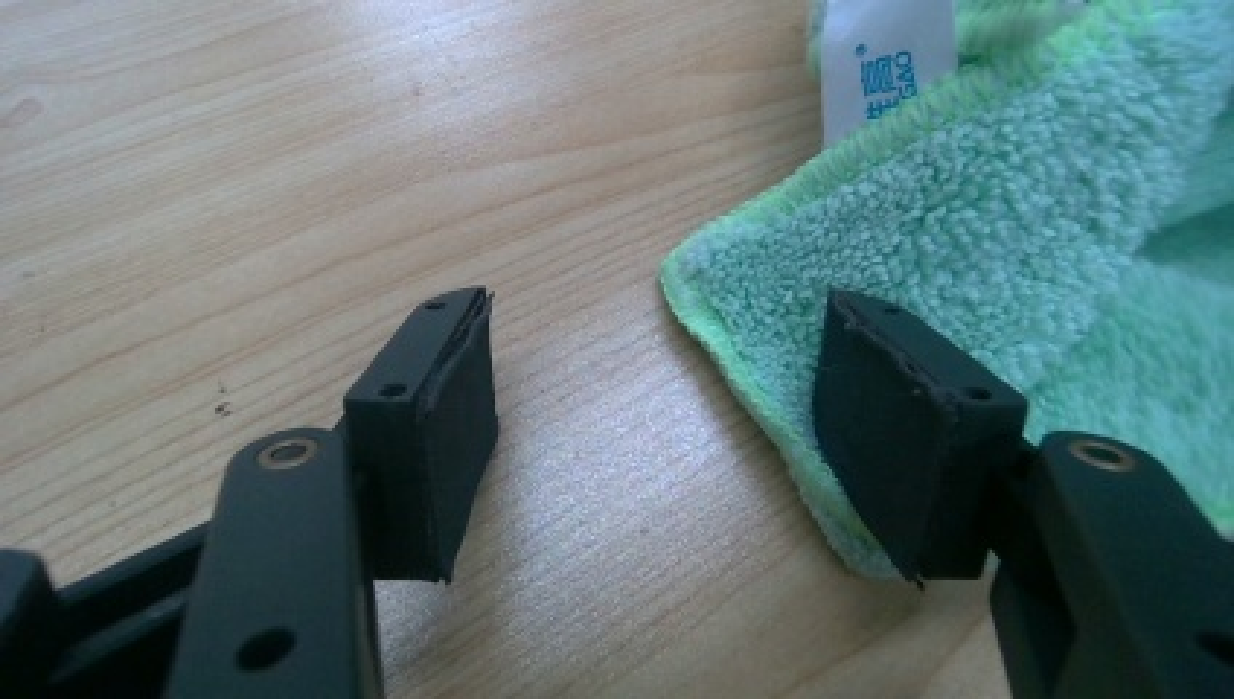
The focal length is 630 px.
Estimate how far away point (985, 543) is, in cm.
7.1
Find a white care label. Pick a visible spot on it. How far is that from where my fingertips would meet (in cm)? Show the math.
Where the fingertips would meet: pixel (645, 322), depth ≈ 10.8 cm
White care label: pixel (889, 36), depth ≈ 10.3 cm
Forward = object depth - fingertip depth = 10.3 - 10.8 = -0.5 cm
Right of the fingertips ≈ 4.0 cm
Down from the fingertips ≈ -4.7 cm
Total distance = √(forward² + right² + down²) = √((-0.5)² + 4.0² + (-4.7)²) = 6.2 cm
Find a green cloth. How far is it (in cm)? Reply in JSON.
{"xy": [1022, 211], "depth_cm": 9.3}
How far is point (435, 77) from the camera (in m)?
0.14
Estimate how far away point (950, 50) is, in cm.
9.7
